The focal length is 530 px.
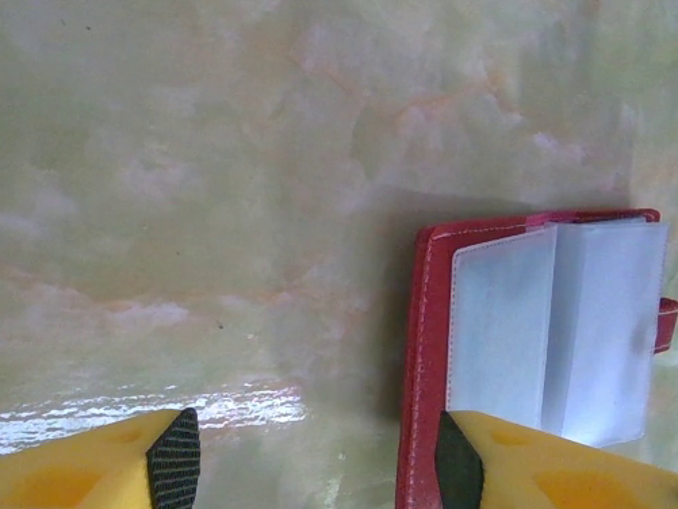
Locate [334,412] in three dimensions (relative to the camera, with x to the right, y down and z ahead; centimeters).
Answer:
(-0.1, 4.7, 16.1)

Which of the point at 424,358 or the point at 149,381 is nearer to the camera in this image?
the point at 149,381

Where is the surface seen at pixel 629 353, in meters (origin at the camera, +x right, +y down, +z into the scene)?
(0.119, 0.041, 0.224)

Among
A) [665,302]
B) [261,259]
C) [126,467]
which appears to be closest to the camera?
[126,467]

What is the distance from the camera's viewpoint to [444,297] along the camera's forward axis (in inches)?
6.15

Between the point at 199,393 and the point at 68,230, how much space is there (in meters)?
0.052

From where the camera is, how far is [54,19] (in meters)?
0.097

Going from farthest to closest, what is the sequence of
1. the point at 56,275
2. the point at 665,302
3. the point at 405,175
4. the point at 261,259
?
the point at 665,302
the point at 405,175
the point at 261,259
the point at 56,275

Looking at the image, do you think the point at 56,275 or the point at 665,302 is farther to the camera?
the point at 665,302

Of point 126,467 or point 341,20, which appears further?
point 341,20

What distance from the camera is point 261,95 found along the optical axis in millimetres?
127

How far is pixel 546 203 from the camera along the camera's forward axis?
0.676 ft

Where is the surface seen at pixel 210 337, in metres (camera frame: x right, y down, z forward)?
(-0.032, 0.021, 0.131)

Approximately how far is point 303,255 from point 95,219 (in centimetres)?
5.4

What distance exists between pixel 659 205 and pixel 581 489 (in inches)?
9.22

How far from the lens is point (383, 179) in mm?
155

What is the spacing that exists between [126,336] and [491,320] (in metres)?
0.111

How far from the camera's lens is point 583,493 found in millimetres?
73

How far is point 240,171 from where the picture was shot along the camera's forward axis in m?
0.127

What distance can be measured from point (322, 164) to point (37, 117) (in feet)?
0.226

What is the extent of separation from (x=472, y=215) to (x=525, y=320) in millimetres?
41

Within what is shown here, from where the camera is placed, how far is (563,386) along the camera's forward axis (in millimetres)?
209

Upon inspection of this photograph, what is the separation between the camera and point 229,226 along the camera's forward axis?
0.420 feet
